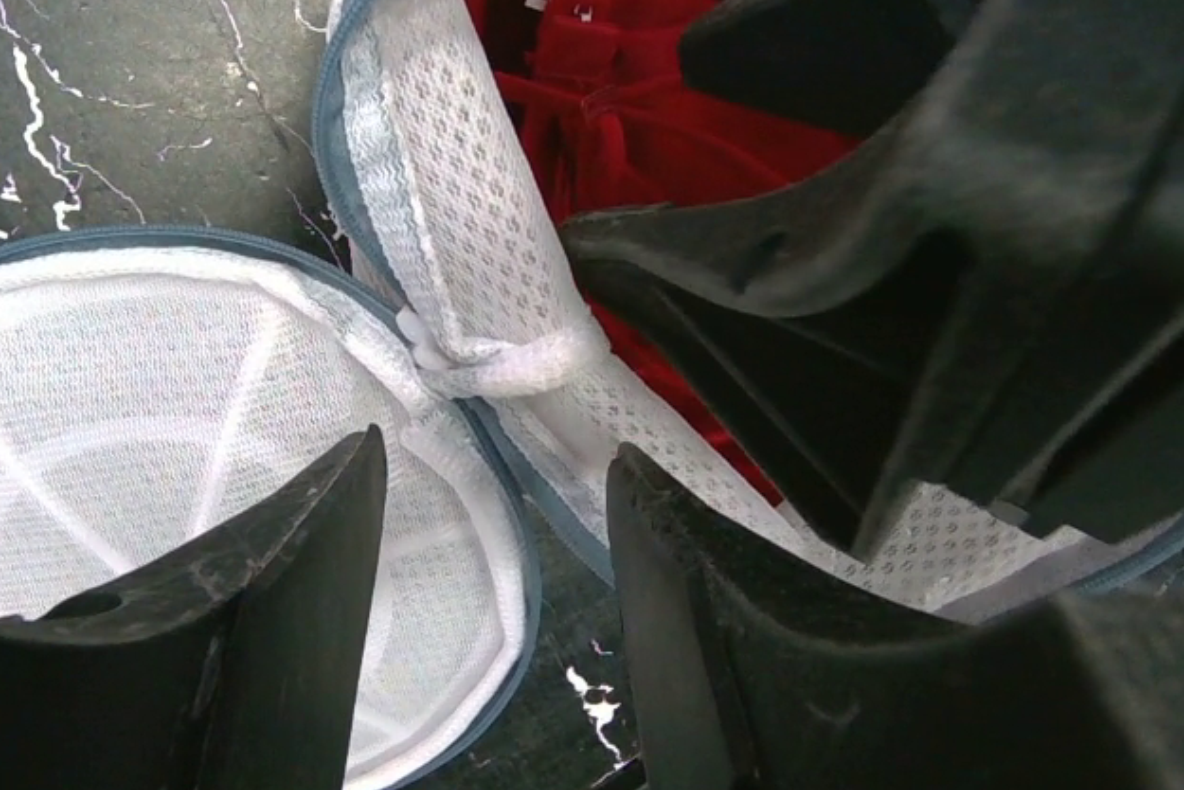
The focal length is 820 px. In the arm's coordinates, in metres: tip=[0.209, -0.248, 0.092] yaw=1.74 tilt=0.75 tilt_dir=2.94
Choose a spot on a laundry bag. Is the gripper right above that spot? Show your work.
Laundry bag: pixel (124, 372)
Where the gripper would land: (462, 427)
Error right in the image ≈ -0.065 m
Error up in the image ≈ 0.012 m
Image right, in the arm's axes = (cos(yaw), sin(yaw)) = (cos(1.74), sin(1.74)) = (-0.168, 0.986)
Image up, in the arm's axes = (-sin(yaw), cos(yaw)) = (-0.986, -0.168)
Move = error right × image right + error up × image up = -0.065 × (-0.168, 0.986) + 0.012 × (-0.986, -0.168) = (-0.001, -0.066) m
New position = tip + move = (0.209, -0.248) + (-0.001, -0.066) = (0.208, -0.314) m
Length of the move = √((-0.001)² + (-0.066)²) = 0.066 m
Lined up (within 0.02 m)? 0.066 ≥ 0.02, so no
